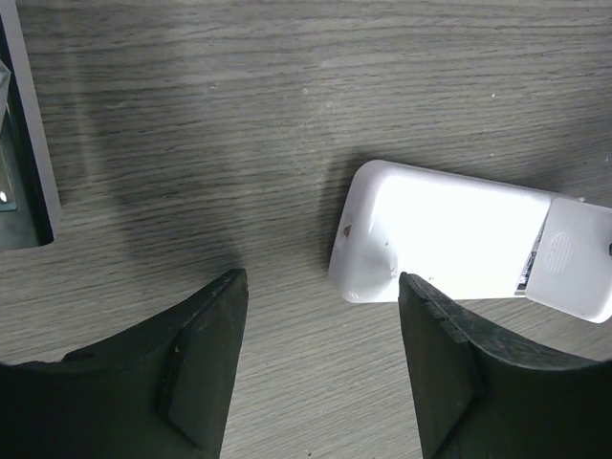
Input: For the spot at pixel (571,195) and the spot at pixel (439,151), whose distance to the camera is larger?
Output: The spot at pixel (571,195).
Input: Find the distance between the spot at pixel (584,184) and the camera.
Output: 21.3 cm.
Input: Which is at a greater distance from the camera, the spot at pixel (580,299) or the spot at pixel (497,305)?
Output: The spot at pixel (497,305).
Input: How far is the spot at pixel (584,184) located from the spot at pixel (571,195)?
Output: 1.1 cm.
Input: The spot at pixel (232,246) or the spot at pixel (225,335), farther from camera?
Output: The spot at pixel (232,246).
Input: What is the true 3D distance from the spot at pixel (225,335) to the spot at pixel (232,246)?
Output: 3.7 cm.
